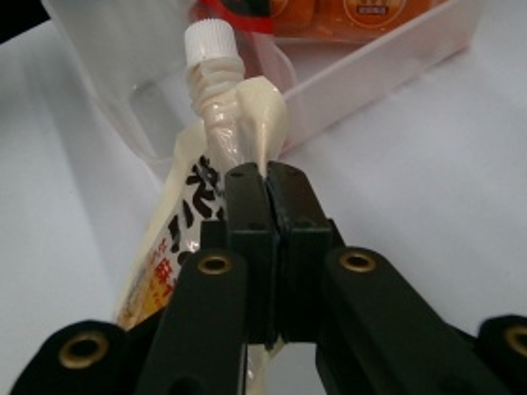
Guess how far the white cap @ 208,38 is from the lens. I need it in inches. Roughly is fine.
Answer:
About 7 in
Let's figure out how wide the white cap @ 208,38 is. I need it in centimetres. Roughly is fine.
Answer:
About 2 cm
